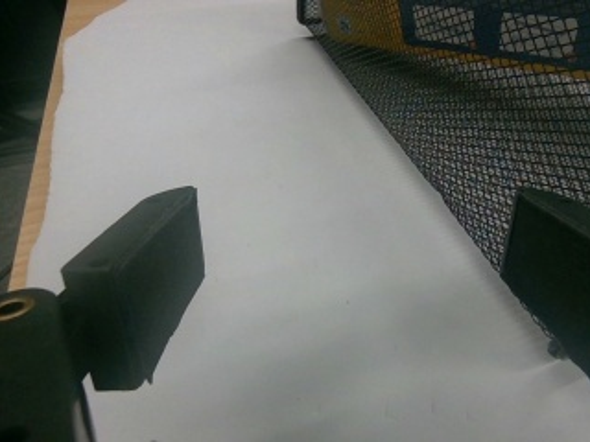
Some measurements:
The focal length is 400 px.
Q1. Please verify whether the lens is less than 7 cm from pixel (581, 402). Write 1 for yes and 0 for no.
A1. 0

Q2. Distance of pixel (2, 177) from the lens (cm)?
A2. 129.5 cm

Q3. What's the depth to pixel (353, 221) (cm)?
A3. 20.0 cm

Q4. How far does pixel (283, 174) lie from the point of view of this shot (cm)?
A4. 22.6 cm

